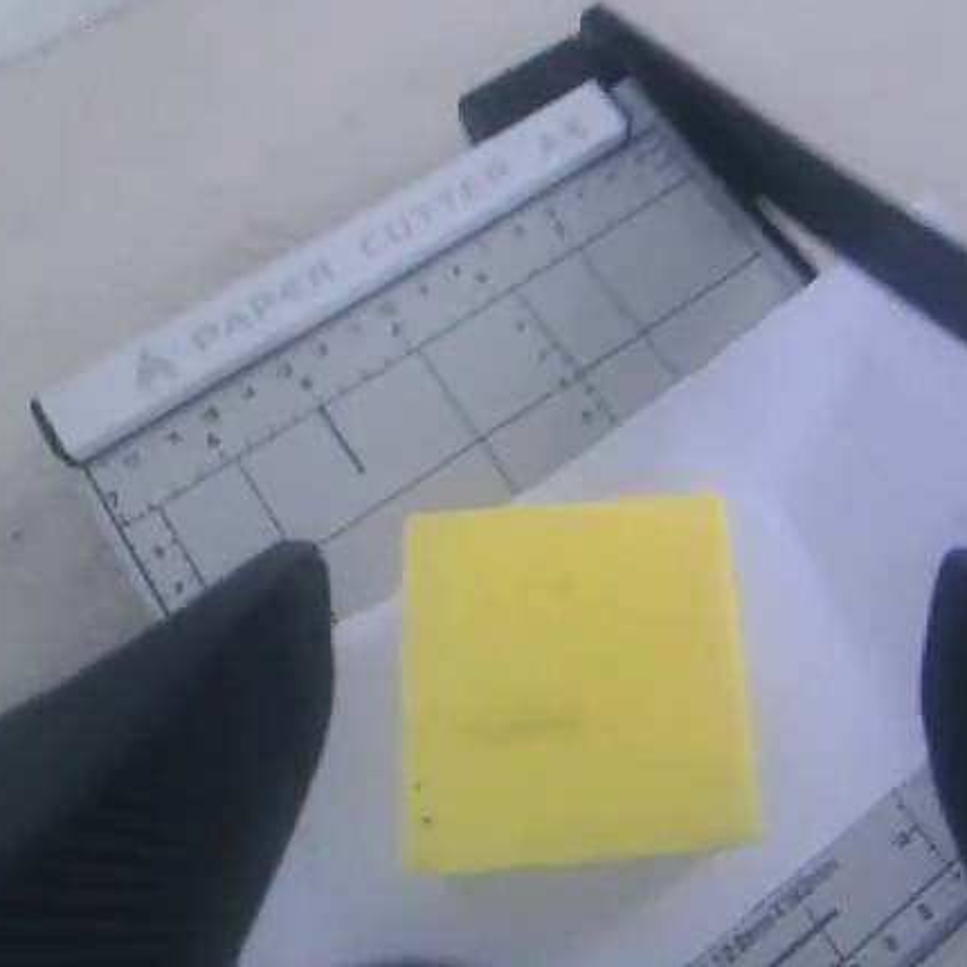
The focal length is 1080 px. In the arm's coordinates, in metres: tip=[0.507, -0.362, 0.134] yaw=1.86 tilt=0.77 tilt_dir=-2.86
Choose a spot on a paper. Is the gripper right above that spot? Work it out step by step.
Paper: pixel (862, 444)
Where the gripper would land: (617, 713)
Error right in the image ~ 0.061 m
Error up in the image ~ 0.073 m
Image right, in the arm's axes = (cos(yaw), sin(yaw)) = (cos(1.86), sin(1.86)) = (-0.285, 0.958)
Image up, in the arm's axes = (-sin(yaw), cos(yaw)) = (-0.958, -0.285)
Move = error right * image right + error up * image up = 0.061 * (-0.285, 0.958) + 0.073 * (-0.958, -0.285) = (-0.087, 0.038) m
Goal = tip + move = (0.507, -0.362) + (-0.087, 0.038) = (0.420, -0.324) m
Distance to move = sqrt((-0.087)**2 + 0.038**2) = 0.095 m
Lined up (within 0.02 m)? 0.095 >= 0.02, so no
